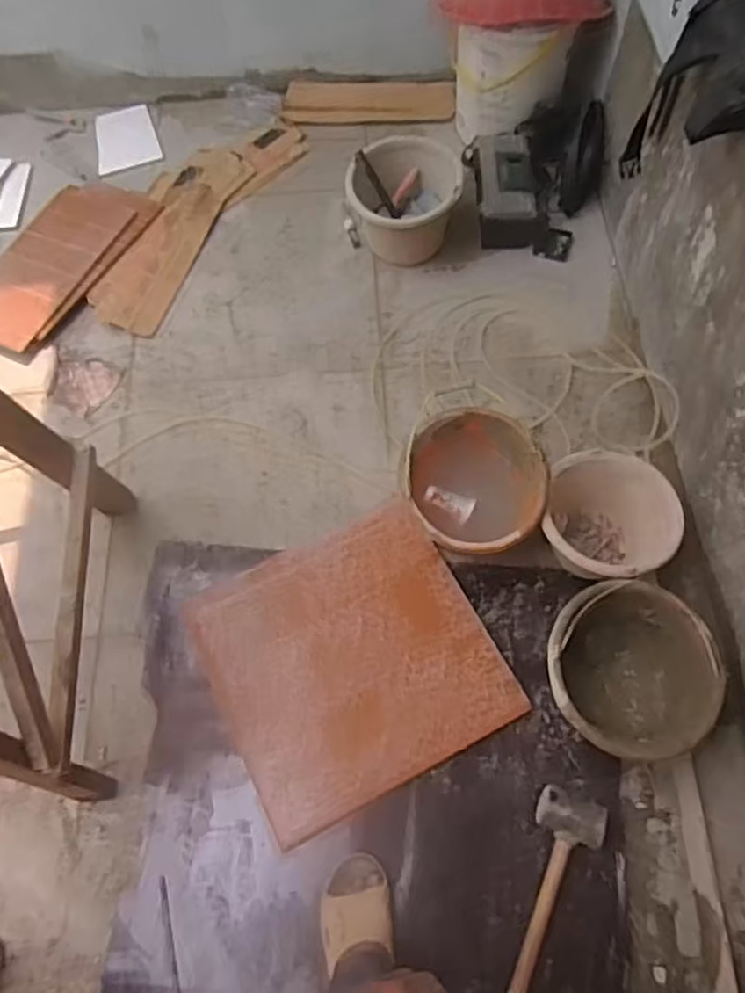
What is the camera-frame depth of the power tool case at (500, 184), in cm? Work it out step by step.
Edge pixels: (493, 136), (517, 249)
Physical span parallel to the image plane ≈ 29.1 cm
Span in the image = √((517 - 493)² + (249 - 136)²) = 116 px
Focal length ≈ 700 px
Distance = focal length · physical span / span in the image = 700 · 29.1 / 116 = 175.6 cm
